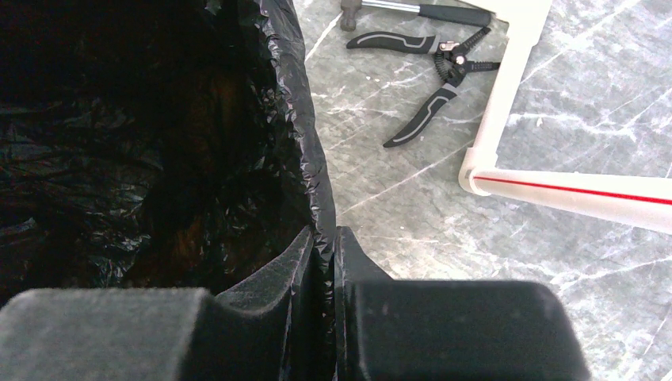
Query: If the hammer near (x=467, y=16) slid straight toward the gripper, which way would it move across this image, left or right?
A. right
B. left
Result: B. left
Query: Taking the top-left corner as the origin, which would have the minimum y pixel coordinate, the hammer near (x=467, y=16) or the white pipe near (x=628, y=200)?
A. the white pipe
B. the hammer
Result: B. the hammer
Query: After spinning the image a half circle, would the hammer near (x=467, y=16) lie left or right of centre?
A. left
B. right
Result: A. left
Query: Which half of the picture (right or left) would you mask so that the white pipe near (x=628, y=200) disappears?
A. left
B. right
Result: B. right
